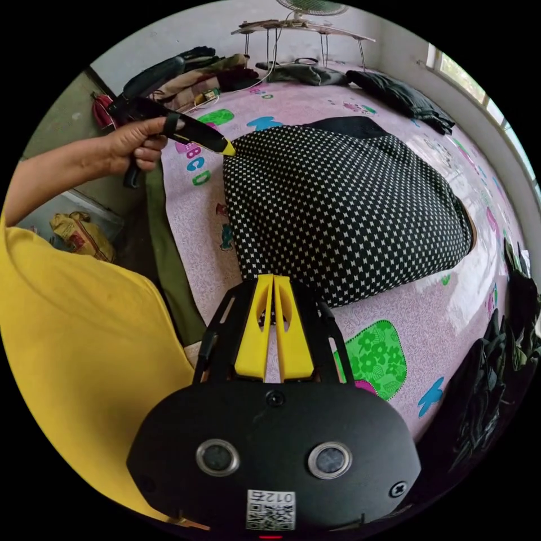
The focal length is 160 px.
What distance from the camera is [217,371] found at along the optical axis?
2.28 inches

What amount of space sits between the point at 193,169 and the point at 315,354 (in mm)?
414

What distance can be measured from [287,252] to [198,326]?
0.180 m

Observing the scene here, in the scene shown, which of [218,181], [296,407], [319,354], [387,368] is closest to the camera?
[296,407]

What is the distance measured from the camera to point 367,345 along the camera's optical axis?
0.196 meters

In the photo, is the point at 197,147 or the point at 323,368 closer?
the point at 323,368

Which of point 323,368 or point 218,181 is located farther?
point 218,181

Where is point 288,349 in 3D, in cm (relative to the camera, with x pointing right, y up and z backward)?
(0.7, -3.3, -6.9)

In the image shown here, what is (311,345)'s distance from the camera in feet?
0.229

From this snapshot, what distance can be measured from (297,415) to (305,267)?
15.0 centimetres

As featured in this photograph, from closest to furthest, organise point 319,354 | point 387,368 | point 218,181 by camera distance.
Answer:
point 319,354, point 387,368, point 218,181

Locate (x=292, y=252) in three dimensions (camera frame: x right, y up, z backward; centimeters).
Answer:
(2.2, 2.9, -18.2)

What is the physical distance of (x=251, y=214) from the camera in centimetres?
20.2

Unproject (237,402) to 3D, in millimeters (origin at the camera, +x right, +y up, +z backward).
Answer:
(-12, -42, -43)

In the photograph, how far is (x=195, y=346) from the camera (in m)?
0.228

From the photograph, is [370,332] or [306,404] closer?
[306,404]

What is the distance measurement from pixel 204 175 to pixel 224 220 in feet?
0.457

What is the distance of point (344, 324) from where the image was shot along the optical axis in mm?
204

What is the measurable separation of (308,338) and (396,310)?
0.215 m

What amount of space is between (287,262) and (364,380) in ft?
0.682

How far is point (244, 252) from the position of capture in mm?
201

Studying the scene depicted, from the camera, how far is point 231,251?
24.3 cm

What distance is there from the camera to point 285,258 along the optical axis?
0.612ft
